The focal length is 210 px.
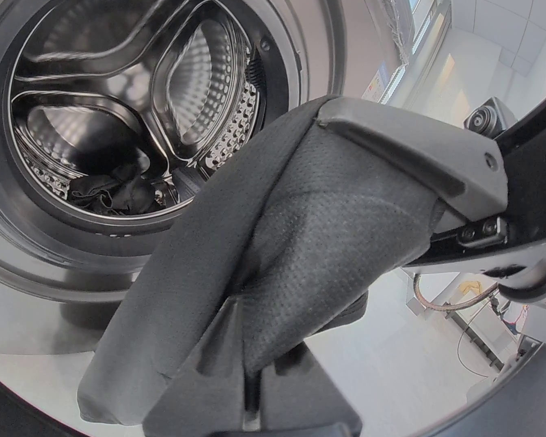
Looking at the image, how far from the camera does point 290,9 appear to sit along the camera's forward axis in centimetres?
13.5

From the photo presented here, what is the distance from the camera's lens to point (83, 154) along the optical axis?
32.4 cm

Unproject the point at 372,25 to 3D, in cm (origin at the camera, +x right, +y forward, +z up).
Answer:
(13.7, 18.7, 23.5)

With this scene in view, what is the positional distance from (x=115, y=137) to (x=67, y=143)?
10.3 centimetres

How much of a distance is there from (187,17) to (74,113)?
0.293 metres

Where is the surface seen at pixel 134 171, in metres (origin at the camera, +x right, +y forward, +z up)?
(-0.258, 0.334, 0.081)

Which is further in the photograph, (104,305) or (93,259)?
(104,305)

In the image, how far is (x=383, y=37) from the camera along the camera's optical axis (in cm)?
21.2

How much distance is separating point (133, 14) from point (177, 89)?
177 mm

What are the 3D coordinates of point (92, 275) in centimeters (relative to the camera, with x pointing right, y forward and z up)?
(-21.4, 20.0, -7.8)

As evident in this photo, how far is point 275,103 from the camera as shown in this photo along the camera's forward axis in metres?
0.225

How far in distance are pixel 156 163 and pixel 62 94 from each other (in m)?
0.264

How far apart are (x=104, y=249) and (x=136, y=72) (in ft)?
1.049

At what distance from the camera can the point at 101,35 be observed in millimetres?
198

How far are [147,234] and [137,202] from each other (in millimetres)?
87

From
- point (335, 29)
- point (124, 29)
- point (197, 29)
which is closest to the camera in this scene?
point (335, 29)

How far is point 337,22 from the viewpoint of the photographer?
16.4 centimetres

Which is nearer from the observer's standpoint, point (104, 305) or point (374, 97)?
point (104, 305)

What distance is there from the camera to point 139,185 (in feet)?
1.055

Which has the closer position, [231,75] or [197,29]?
[197,29]

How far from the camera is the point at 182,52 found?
0.310 m

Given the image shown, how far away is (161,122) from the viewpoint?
0.387 metres

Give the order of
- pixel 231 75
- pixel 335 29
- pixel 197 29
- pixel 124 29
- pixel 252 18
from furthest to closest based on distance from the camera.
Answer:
pixel 231 75
pixel 197 29
pixel 124 29
pixel 335 29
pixel 252 18
